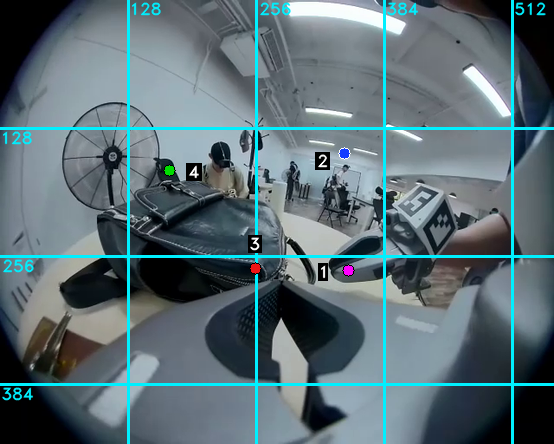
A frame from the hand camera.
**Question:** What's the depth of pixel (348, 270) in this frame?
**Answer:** 0.161 m

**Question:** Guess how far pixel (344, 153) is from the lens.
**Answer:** 4.607 m

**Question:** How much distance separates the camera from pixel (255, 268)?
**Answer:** 0.135 m

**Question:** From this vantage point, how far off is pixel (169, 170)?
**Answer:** 1.099 m

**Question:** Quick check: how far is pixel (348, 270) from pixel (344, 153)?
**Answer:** 5.814 m

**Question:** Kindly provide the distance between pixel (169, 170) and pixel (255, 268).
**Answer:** 1.592 m

